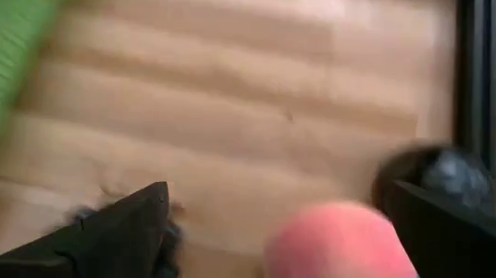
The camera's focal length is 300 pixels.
To touch the grapes near <167, 251>, the robot must shift its gripper 67 mm left, 80 mm down and 61 mm forward.
